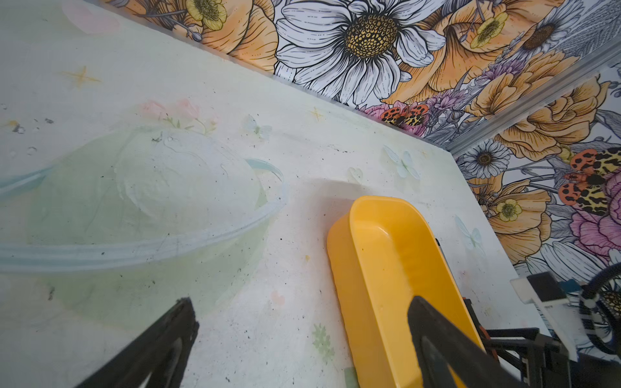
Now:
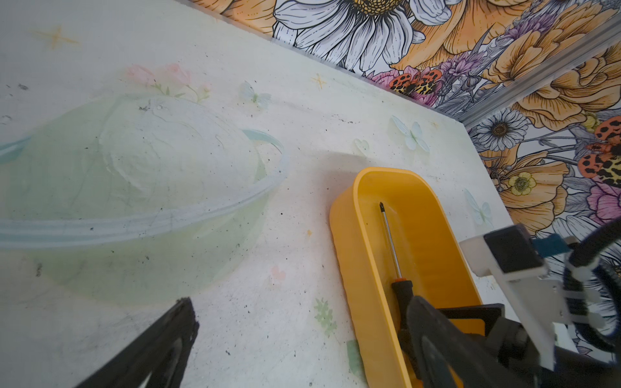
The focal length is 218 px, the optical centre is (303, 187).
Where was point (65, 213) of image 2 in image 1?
[79, 238]
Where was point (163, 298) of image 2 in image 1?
hidden
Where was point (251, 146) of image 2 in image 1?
[253, 174]
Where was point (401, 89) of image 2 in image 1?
[391, 121]
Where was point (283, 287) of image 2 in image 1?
[282, 312]
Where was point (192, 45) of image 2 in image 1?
[201, 82]
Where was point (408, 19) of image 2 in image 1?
[395, 62]
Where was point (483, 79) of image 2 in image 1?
[466, 113]
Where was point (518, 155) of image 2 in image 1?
[503, 183]
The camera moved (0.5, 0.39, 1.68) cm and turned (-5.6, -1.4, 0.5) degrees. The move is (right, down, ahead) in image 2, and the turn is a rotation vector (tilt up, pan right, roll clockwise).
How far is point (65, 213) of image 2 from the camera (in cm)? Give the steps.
Same point in image 1: (79, 238)
Lens distortion: small
With the camera's turn undone = (79, 238) rotated by (5.6, 1.4, -0.5) degrees = (94, 217)
Parallax in x = 94 - 65 = 29 px
Pixels from centre = 94 - 303 = -209 px
Depth = (focal length * move right - pixels from centre * move ahead) / parallax = (218 * 0.5 - (-209) * 1.68) / 29 = (109 - (-351.12)) / 29 = 460.12 / 29 = 15.9 cm
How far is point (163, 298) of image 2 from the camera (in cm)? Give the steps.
Same point in image 1: hidden, so can't triangulate
Depth: about 17.2 cm
